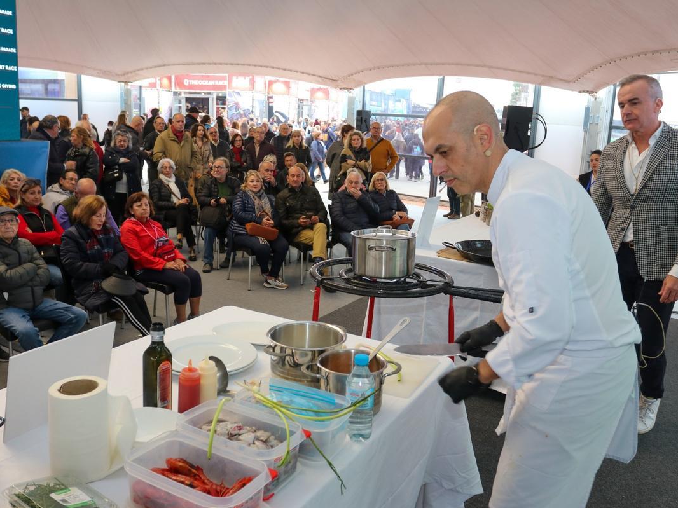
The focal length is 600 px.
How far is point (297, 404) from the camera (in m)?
1.360
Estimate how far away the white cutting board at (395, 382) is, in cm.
178.2
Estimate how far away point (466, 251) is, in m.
3.322
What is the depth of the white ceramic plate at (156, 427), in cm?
136.9
